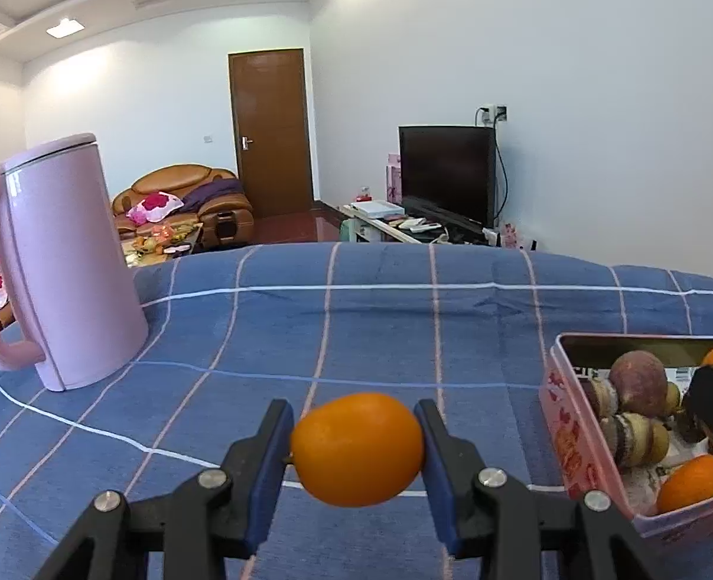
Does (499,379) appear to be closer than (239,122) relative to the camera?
Yes

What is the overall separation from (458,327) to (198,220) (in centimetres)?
297.7

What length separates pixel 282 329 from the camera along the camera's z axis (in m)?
0.30

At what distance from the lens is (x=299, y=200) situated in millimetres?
4233

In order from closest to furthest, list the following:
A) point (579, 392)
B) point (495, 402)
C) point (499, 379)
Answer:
1. point (579, 392)
2. point (495, 402)
3. point (499, 379)

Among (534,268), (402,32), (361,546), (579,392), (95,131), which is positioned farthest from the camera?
(95,131)

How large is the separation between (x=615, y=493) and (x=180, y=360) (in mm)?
318

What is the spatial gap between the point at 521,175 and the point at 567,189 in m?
0.26

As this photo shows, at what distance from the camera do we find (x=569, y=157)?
3.726ft

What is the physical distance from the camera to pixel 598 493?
60 millimetres

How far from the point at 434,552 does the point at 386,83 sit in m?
2.70

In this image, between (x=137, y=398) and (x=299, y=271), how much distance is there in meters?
0.18

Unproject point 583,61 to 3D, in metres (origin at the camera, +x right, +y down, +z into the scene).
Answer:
(0.819, -0.849, 0.928)

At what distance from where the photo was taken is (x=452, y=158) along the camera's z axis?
62.42 inches

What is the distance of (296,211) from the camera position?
4284 millimetres

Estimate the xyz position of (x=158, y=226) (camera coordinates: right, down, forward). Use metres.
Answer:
(-1.249, -0.422, 2.033)

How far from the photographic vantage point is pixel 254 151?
12.597ft

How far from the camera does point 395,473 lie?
0.09m

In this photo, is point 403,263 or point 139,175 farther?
point 139,175

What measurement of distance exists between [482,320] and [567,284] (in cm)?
8.9

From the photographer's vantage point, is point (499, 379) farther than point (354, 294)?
No

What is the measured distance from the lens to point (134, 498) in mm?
153

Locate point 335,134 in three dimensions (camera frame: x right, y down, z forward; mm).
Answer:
(-200, -1555, 3382)
